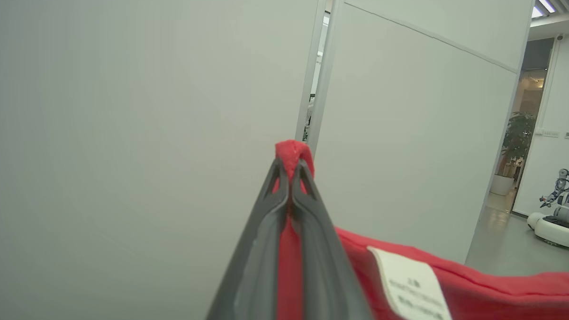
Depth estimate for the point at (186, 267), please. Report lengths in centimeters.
About 72.2 cm.
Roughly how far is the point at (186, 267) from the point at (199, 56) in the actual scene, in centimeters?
About 63.4 cm.
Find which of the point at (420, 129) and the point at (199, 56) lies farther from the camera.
The point at (420, 129).
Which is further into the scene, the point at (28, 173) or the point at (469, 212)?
The point at (469, 212).
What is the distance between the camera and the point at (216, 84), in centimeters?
About 65.4 cm.
